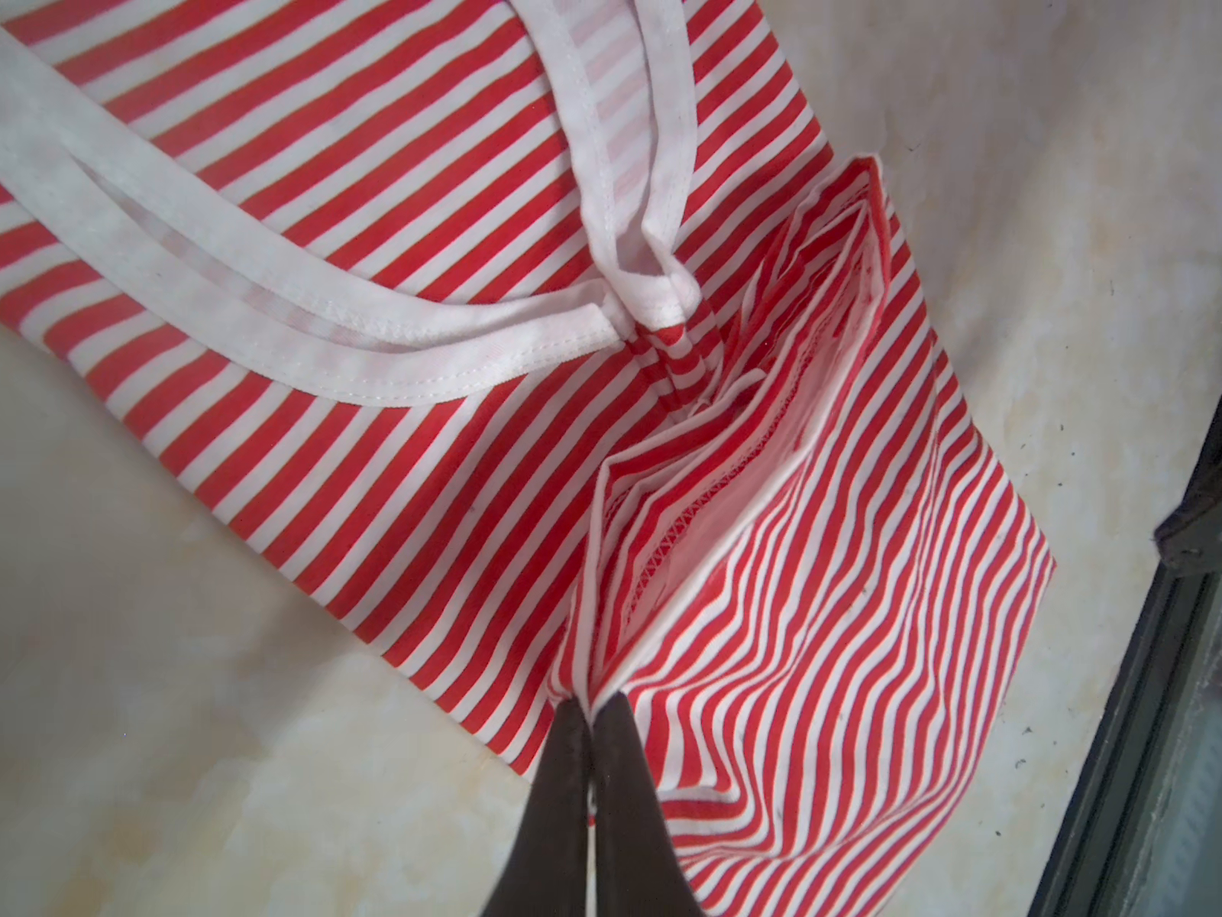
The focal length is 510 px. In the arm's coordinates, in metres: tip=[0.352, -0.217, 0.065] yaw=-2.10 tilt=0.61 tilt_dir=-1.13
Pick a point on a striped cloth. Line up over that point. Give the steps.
Striped cloth: pixel (774, 422)
Spot straight below the gripper: (517, 648)
Error right in the image ≈ 0.061 m
Error up in the image ≈ 0.058 m
Image right, in the arm's axes = (cos(yaw), sin(yaw)) = (cos(-2.10), sin(-2.10)) = (-0.505, -0.863)
Image up, in the arm's axes = (-sin(yaw), cos(yaw)) = (0.863, -0.505)
Move = error right × image right + error up × image up = 0.061 × (-0.505, -0.863) + 0.058 × (0.863, -0.505) = (0.019, -0.082) m
Goal = tip + move = (0.352, -0.217) + (0.019, -0.082) = (0.371, -0.299) m
Length of the move = √(0.019² + (-0.082)²) = 0.084 m
Lined up already (within 0.02 m)? 0.084 ≥ 0.02, so no
